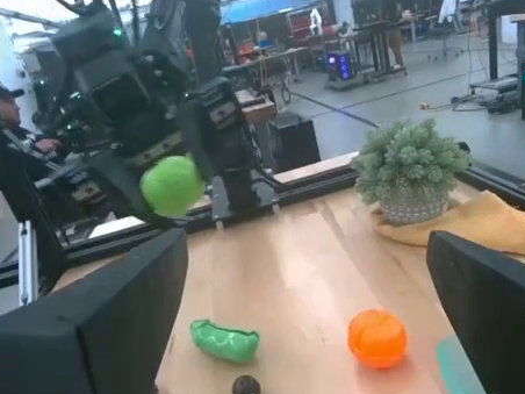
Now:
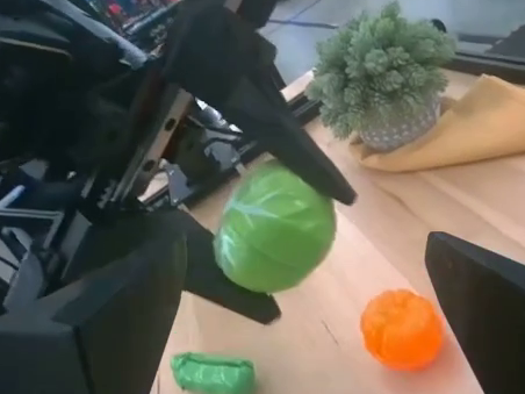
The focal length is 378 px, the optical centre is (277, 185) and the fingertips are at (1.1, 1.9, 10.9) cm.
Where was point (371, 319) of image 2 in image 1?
[356, 322]
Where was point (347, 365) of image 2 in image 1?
[329, 355]
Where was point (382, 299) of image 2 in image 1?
[368, 313]
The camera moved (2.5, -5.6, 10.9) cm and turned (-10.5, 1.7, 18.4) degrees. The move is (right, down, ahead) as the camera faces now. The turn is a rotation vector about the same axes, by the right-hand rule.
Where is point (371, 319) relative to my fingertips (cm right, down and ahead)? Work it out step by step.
Same point in image 1: (356, 322)
Lens distortion: small
Without the rotation = (356, 322) rotated by (10.5, -1.7, -18.4) degrees = (368, 220)
Parallax in y = 220 − 319 = -99 px
Pixels from centre = 220 − 185 = 35 px
Depth = (focal length × move down − pixels from centre × move ahead) ÷ parallax = (378 × (-5.6) − 35 × 10.9) ÷ (-99) = (-2116.8 − 381.5) ÷ (-99) = -2498.3 ÷ (-99) = 25.2 cm
Right of the camera = (x − centre x) × depth ÷ focal length = (371 − 277) × 25.2 ÷ 378 = 6.3 cm
Down from the camera = (y − centre y) × depth ÷ focal length = (319 − 185) × 25.2 ÷ 378 = 8.9 cm
From the fingertips = (right, down, depth) − fingertips = (6.3, 8.9, 25.2) − (1.1, 1.9, 10.9) = (5.2, 7.0, 14.3) cm
Between the fingers? no
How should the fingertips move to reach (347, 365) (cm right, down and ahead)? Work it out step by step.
Same point in image 1: (329, 355)
Lens distortion: small
Without the rotation = (329, 355) rotated by (10.5, -1.7, -18.4) degrees = (352, 256)
Parallax in y = 256 − 365 = -109 px
Pixels from centre = 256 − 185 = 71 px
Depth = (focal length × move down − pixels from centre × move ahead) ÷ parallax = (378 × (-5.6) − 71 × 10.9) ÷ (-109) = (-2116.8 − 773.9) ÷ (-109) = -2890.7 ÷ (-109) = 26.5 cm
Right of the camera = (x − centre x) × depth ÷ focal length = (347 − 277) × 26.5 ÷ 378 = 4.9 cm
Down from the camera = (y − centre y) × depth ÷ focal length = (365 − 185) × 26.5 ÷ 378 = 12.6 cm
From the fingertips = (right, down, depth) − fingertips = (4.9, 12.6, 26.5) − (1.1, 1.9, 10.9) = (3.8, 10.7, 15.6) cm
Between the fingers? no
